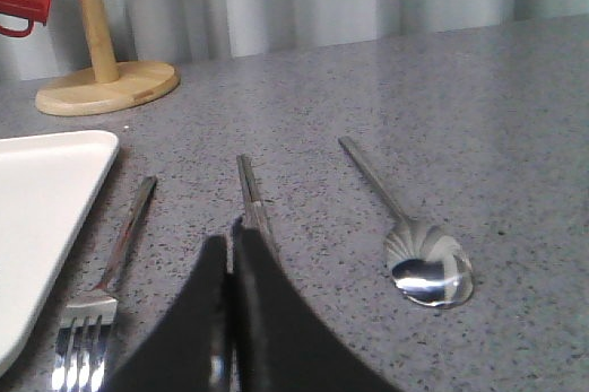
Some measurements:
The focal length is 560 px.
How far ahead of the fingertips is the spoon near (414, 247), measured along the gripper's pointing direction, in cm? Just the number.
13

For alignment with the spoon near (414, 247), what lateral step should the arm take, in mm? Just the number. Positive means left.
-87

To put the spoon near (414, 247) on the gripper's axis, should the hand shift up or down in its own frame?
down

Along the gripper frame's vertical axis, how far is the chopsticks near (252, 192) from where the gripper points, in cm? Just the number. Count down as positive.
9

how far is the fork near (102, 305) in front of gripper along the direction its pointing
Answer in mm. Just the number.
105

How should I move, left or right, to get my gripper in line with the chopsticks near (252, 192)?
right

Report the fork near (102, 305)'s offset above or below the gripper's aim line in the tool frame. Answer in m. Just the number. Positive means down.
0.09

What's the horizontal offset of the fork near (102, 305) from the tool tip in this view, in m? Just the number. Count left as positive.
0.06

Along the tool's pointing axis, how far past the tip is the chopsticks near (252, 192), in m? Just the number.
0.21

